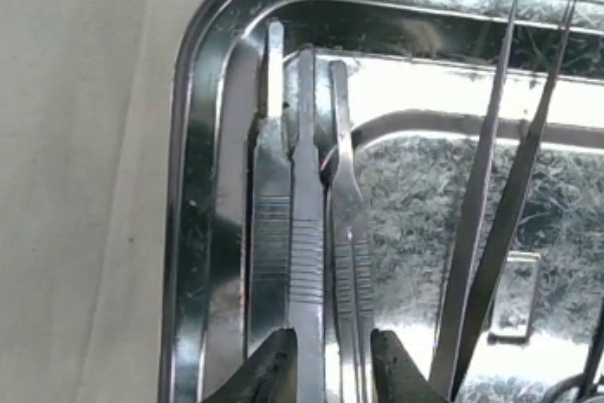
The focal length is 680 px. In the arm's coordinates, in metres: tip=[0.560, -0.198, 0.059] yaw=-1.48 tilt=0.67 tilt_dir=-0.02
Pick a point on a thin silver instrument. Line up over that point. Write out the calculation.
Thin silver instrument: pixel (345, 204)
Spot straight below the gripper: (329, 298)
Offset right in the picture ~ 0.004 m
Offset up in the picture ~ 0.025 m
Picture right, in the arm's axes = (cos(yaw), sin(yaw)) = (cos(-1.48), sin(-1.48)) = (0.091, -0.996)
Picture up, in the arm's axes = (-sin(yaw), cos(yaw)) = (0.996, 0.091)
Move = offset right * picture right + offset up * picture up = 0.004 * (0.091, -0.996) + 0.025 * (0.996, 0.091) = (0.025, -0.002) m
Goal = tip + move = (0.560, -0.198) + (0.025, -0.002) = (0.585, -0.200) m
Length of the move = sqrt(0.025**2 + (-0.002)**2) = 0.025 m
Already lined up (within 0.02 m)? 0.025 >= 0.02, so no
